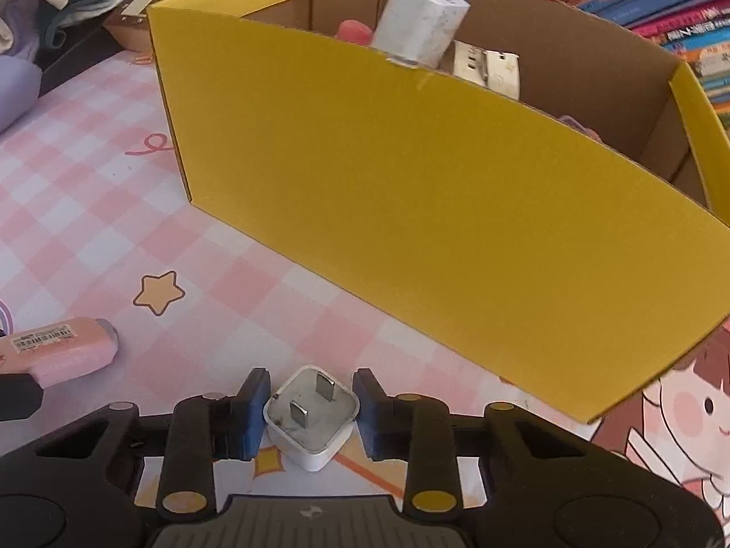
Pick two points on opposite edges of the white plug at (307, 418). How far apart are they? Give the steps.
Physical size ≈ 2.7 cm
Opposite edges: (276, 392), (342, 447)
Size in pixels = sqrt((342 - 276)^2 + (447 - 392)^2) = 86 px
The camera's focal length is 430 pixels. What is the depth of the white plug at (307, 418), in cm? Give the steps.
Depth = focal length * physical size / size in pixels = 430 * 2.7 / 86 = 13.5 cm
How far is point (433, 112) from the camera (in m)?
0.106
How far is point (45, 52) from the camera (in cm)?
33.5
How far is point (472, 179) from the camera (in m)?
0.114
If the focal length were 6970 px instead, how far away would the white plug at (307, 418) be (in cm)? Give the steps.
Depth = focal length * physical size / size in pixels = 6970 * 2.7 / 86 = 218.8 cm
